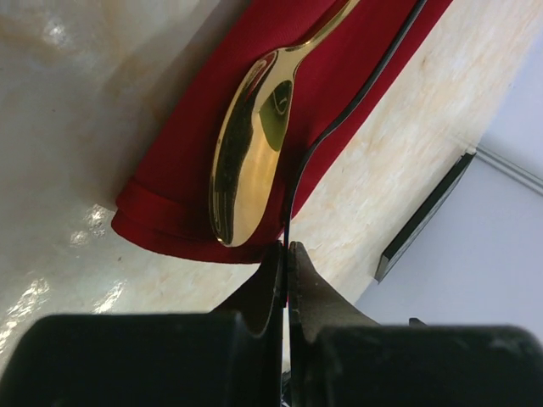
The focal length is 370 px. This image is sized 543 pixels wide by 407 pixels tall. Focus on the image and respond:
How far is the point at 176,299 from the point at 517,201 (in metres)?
1.099

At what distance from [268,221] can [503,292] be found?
1.059m

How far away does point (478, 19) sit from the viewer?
0.255 metres

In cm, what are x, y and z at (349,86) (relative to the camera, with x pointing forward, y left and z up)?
(12.7, -2.8, 4.1)

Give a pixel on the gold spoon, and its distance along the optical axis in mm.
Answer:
(248, 162), 100 mm

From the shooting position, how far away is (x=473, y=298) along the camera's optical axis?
975 mm

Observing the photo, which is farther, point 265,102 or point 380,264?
point 380,264

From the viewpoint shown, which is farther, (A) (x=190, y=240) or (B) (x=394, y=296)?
(B) (x=394, y=296)

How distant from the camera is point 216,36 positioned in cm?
9.3

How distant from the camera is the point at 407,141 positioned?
0.319 m

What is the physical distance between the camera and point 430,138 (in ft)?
1.281

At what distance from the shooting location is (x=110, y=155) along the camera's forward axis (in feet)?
0.300

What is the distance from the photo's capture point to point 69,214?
0.093 m

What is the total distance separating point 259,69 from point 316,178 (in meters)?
0.064

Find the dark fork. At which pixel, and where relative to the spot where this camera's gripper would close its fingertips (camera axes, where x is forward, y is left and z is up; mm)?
[384, 60], offset (-23, -33, 69)

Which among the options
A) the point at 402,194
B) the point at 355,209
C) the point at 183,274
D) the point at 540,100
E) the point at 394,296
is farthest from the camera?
the point at 394,296

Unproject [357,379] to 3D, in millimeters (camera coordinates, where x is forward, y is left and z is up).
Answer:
(30, -7, -15)

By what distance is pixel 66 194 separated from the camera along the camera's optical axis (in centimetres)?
8.9
